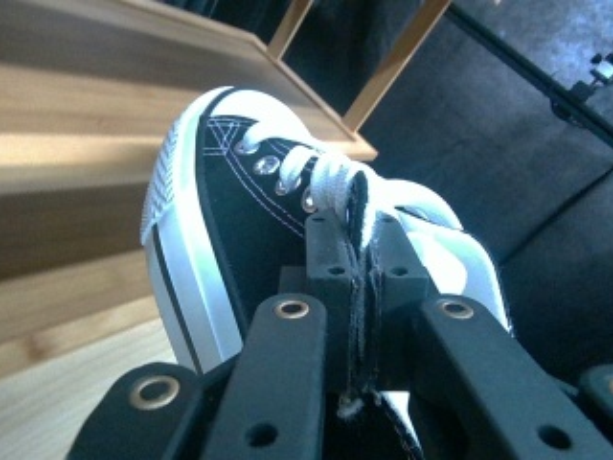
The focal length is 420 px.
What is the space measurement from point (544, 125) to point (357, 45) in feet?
2.13

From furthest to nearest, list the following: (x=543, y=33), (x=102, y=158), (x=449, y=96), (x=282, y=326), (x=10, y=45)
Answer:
(x=449, y=96) → (x=543, y=33) → (x=10, y=45) → (x=102, y=158) → (x=282, y=326)

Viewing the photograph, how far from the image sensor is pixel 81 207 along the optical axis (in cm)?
41.1

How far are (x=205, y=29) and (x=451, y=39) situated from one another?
104.5 cm

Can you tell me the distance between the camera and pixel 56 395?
0.961 feet

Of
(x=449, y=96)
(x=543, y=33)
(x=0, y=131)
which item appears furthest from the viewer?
(x=449, y=96)

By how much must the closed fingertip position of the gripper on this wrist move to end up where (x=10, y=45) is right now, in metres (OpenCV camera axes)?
(-0.175, -0.110, 0.117)

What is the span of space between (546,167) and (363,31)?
0.73 meters

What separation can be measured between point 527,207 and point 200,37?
1.11 metres

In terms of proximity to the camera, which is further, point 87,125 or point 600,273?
point 600,273

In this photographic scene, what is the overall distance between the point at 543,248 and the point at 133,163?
49.62 inches

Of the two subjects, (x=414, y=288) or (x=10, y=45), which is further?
(x=10, y=45)

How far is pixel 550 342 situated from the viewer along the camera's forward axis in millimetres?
1234

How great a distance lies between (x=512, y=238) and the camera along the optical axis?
1243 mm

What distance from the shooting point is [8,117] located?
0.626ft

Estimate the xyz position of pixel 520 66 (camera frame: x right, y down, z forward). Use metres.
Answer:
(0.600, -0.460, 1.155)

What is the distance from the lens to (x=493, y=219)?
1267 millimetres

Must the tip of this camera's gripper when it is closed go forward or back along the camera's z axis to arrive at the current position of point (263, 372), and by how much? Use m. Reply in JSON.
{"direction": "back", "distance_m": 0.055}

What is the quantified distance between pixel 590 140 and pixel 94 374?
4.199ft

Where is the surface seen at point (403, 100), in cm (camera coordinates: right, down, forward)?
(31.7, -42.3, 135.6)

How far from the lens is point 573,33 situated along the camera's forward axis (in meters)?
1.08

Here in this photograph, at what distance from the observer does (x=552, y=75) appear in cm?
112.4

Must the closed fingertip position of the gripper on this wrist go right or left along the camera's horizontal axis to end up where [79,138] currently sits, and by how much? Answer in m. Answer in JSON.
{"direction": "left", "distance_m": 0.124}

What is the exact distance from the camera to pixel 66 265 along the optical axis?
36.5 cm

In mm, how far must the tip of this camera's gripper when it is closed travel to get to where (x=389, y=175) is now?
1345

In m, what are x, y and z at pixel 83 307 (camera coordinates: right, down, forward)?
(-0.186, 0.065, 0.347)

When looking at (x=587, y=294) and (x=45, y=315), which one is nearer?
(x=45, y=315)
